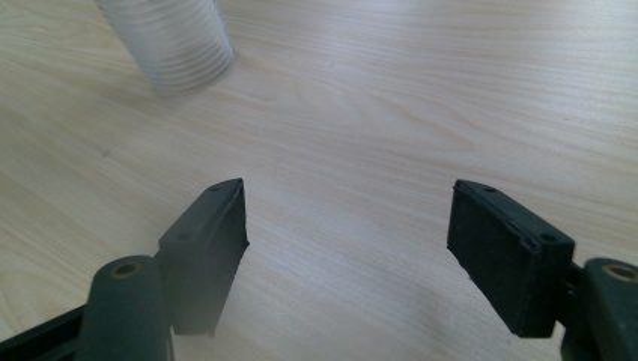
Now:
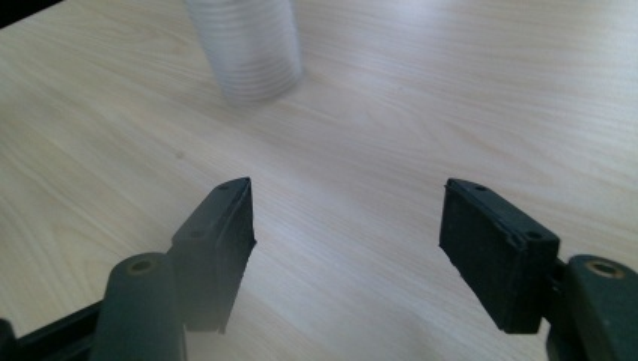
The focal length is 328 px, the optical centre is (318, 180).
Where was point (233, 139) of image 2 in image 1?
[161, 131]
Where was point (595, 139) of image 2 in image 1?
[516, 101]
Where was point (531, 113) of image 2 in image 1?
[458, 80]
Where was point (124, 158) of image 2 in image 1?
[47, 161]
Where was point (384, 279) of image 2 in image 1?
[305, 259]
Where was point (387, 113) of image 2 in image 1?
[316, 92]
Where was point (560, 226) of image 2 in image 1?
hidden
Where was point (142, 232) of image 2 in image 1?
[63, 236]
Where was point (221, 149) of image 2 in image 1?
[148, 143]
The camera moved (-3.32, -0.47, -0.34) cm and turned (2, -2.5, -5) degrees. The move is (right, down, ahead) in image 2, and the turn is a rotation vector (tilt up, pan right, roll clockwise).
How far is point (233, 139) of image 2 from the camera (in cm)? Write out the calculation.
In image 1: (161, 131)
Lens distortion: small
Corrected for the turn = (161, 131) rotated by (-2, 2.5, 5) degrees = (183, 131)
Parallax in x = 183 - 233 = -50 px
Pixels from centre = 183 - 318 = -135 px
Depth = (focal length * move right - pixels from centre * move ahead) / parallax = (328 * (-3.32) - (-135) * (-0.34)) / (-50) = (-1088.96 - 45.9) / (-50) = -1134.86 / (-50) = 22.7 cm
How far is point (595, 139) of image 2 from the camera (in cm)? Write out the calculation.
In image 1: (516, 101)
Lens distortion: small
Corrected for the turn = (516, 101) rotated by (-2, 2.5, 5) degrees = (540, 129)
Parallax in x = 540 - 595 = -55 px
Pixels from centre = 540 - 318 = 222 px
Depth = (focal length * move right - pixels from centre * move ahead) / parallax = (328 * (-3.32) - 222 * (-0.34)) / (-55) = (-1088.96 - (-75.48)) / (-55) = -1013.48 / (-55) = 18.4 cm
